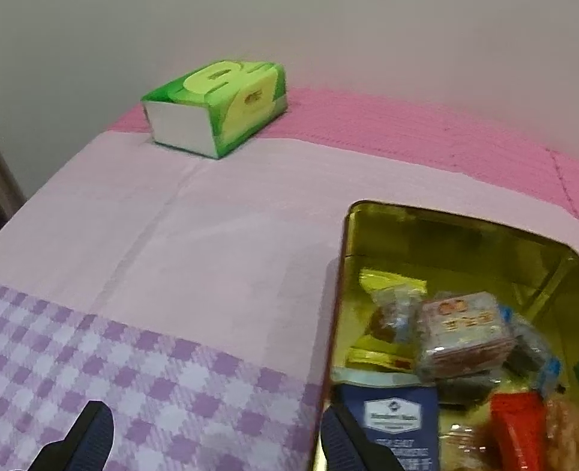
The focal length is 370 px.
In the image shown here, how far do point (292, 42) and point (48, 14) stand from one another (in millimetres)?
406

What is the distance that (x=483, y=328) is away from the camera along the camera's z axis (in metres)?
0.15

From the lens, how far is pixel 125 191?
0.31 m

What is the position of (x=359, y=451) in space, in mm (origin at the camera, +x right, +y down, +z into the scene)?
(20, 52, 81)

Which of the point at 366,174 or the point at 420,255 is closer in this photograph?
the point at 420,255

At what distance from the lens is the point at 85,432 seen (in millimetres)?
74

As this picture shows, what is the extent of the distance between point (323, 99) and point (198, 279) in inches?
12.47

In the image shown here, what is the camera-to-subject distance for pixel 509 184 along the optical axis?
13.22 inches

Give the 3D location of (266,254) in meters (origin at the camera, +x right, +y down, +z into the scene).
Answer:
(-0.015, 0.013, 0.252)

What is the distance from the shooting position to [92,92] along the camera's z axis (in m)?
0.55

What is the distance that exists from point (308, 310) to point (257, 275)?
0.04 meters

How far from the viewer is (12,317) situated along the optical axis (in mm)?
210

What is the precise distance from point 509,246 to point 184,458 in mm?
233

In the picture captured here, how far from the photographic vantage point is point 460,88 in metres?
0.41

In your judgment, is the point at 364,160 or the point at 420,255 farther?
the point at 364,160

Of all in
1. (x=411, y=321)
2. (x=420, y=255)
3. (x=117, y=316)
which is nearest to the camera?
(x=411, y=321)

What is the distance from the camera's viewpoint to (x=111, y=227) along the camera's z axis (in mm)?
276
